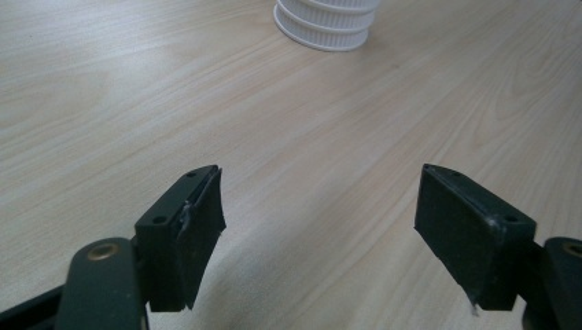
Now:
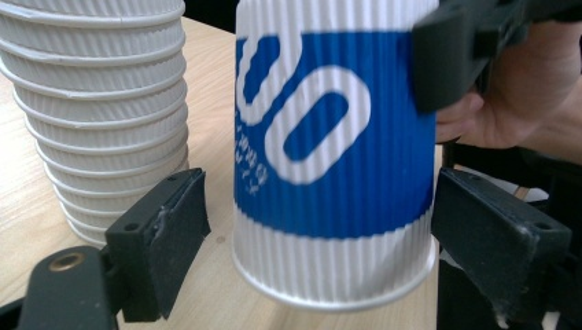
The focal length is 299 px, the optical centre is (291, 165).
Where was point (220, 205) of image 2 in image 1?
[393, 44]
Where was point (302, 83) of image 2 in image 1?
moved
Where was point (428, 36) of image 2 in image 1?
moved
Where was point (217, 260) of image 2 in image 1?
[393, 79]
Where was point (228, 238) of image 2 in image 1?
[401, 68]
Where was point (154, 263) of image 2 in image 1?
on the gripper
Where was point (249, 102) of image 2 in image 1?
moved
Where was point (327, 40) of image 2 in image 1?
moved
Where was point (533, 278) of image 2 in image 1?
on the gripper
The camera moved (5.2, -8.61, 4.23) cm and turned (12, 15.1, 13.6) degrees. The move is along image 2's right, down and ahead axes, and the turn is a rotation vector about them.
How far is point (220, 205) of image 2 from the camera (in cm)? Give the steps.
Match in image 1: (393, 44)
Lens distortion: small
Corrected for the turn = (393, 44) rotated by (-12, -15.1, -13.6) degrees = (287, 106)
Shift in y = 106 - 205 = -99 px
Pixels from centre = 106 - 165 = -59 px
Depth = (focal length * move down - pixels from centre * move ahead) / shift = (299 * (-8.61) - (-59) * 4.23) / (-99) = (-2574.39 - (-249.57)) / (-99) = -2324.82 / (-99) = 23.5 cm
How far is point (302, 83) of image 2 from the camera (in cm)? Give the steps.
Match in image 1: it moved, so can't triangulate
Depth by eye: about 7.2 cm
